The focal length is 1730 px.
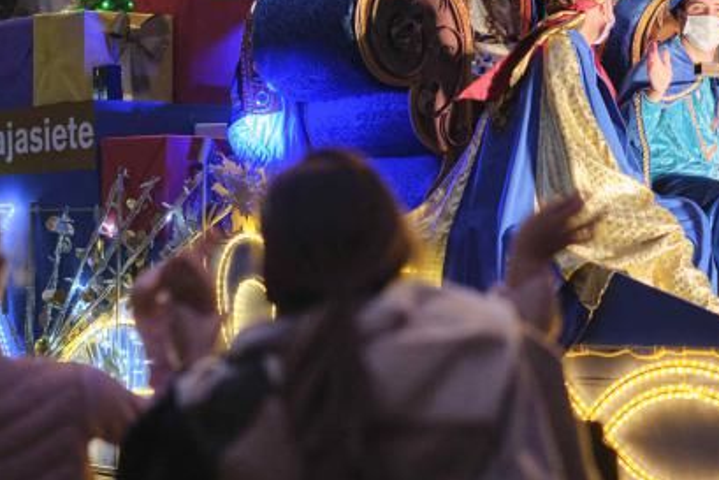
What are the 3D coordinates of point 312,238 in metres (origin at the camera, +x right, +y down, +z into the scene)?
(-0.07, 0.00, 2.39)

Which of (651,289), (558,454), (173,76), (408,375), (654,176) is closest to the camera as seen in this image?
(408,375)

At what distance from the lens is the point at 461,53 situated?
6.73m

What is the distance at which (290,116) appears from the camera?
7.01 meters

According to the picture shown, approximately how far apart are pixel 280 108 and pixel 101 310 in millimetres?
1099

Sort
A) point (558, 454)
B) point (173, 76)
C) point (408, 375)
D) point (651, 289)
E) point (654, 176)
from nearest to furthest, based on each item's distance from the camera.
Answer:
point (408, 375) < point (558, 454) < point (651, 289) < point (654, 176) < point (173, 76)

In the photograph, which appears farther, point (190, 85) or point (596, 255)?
point (190, 85)

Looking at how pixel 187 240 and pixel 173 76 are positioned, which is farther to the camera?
pixel 173 76

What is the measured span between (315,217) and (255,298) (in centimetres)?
413

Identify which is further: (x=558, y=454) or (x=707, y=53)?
(x=707, y=53)

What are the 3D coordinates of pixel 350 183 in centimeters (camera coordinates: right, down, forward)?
(-1, -8, 241)

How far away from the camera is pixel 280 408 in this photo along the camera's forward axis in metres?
2.31

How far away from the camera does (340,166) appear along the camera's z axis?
244cm

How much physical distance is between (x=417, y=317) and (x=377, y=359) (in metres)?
0.08

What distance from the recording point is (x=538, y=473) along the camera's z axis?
7.61 feet

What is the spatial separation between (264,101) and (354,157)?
4.63 m

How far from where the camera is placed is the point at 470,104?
6.52 metres

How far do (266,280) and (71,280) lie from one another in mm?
4906

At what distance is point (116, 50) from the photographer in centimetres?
827

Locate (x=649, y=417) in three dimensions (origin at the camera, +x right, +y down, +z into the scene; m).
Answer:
(0.82, 0.50, 4.93)

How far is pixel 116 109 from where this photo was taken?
7.72m

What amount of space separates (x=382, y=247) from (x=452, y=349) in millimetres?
216

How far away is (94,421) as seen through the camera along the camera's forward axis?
298 centimetres
